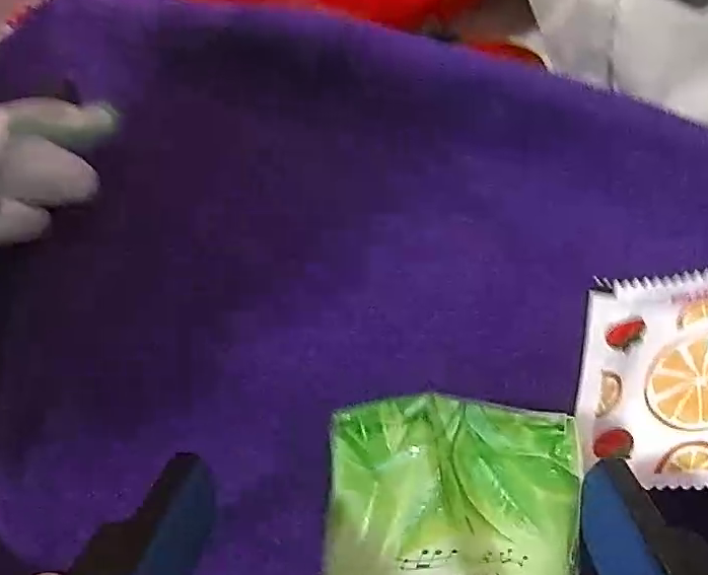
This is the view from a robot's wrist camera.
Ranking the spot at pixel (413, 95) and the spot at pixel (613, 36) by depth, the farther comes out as the spot at pixel (413, 95).
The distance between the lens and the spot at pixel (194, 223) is 200 mm.
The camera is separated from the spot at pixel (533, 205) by 179 mm.
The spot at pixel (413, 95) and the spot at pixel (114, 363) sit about 124 mm from each other.
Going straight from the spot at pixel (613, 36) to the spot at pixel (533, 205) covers 59 mm.
